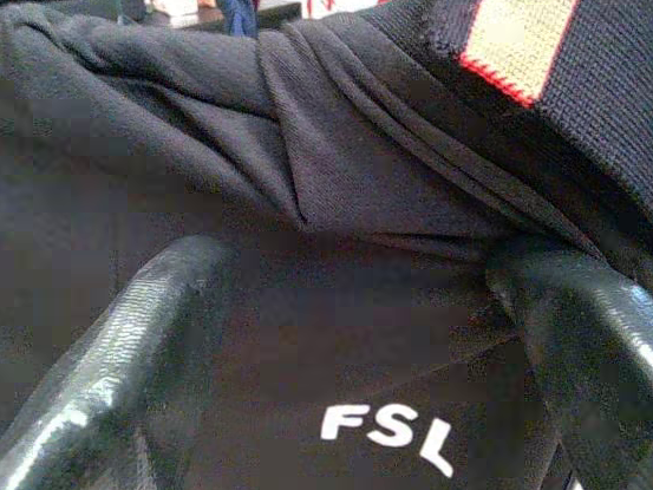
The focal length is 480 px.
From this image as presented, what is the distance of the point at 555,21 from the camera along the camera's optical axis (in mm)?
70

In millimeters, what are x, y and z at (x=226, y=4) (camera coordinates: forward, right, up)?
(677, -144, 345)

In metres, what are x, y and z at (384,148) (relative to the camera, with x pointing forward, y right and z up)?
(0.097, 0.012, 0.020)

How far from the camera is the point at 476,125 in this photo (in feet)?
0.281

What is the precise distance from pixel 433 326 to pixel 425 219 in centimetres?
2.9

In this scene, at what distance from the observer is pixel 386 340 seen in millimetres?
119

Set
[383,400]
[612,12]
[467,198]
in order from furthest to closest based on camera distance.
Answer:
[383,400]
[467,198]
[612,12]

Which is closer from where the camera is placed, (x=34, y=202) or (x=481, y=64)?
(x=481, y=64)

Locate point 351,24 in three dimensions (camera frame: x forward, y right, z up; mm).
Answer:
(92, 5, 43)

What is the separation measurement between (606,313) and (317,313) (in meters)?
0.067

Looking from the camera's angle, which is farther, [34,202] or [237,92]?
[34,202]

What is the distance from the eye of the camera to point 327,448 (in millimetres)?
149

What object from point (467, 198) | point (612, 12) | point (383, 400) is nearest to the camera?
point (612, 12)

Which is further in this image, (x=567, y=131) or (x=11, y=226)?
(x=11, y=226)

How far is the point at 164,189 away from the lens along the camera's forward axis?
0.387ft

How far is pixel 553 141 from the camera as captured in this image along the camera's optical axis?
0.256ft

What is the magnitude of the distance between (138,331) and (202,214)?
0.178 feet

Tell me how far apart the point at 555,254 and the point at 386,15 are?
0.177ft

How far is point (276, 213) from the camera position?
10.7 cm

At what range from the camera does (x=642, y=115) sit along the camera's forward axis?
72 millimetres

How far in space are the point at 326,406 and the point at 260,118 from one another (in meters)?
0.083

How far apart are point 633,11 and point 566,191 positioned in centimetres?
3.1

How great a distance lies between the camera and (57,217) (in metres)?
0.138
